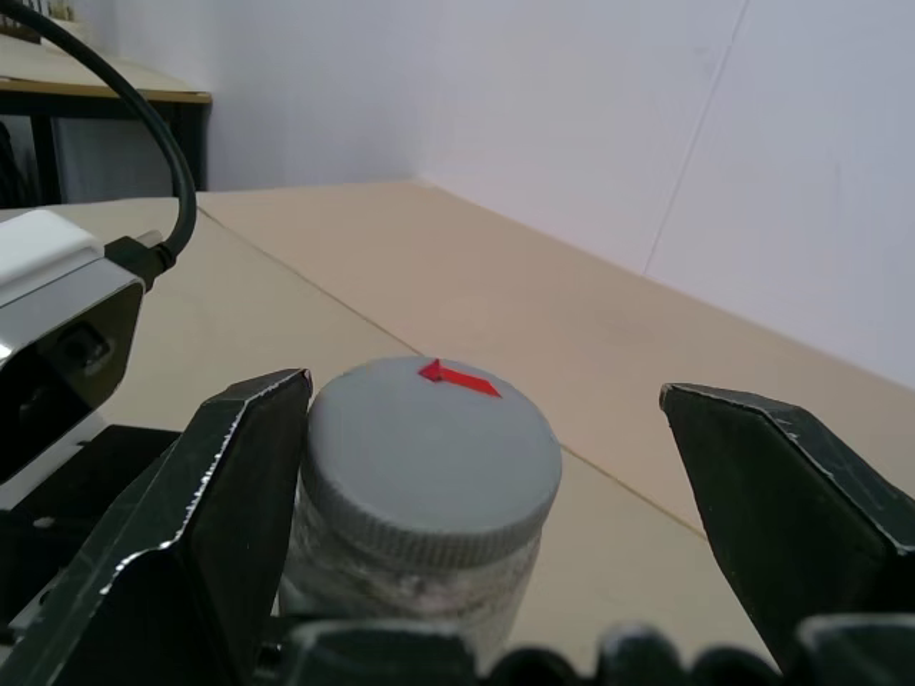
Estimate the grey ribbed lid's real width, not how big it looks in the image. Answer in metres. approx. 0.042 meters
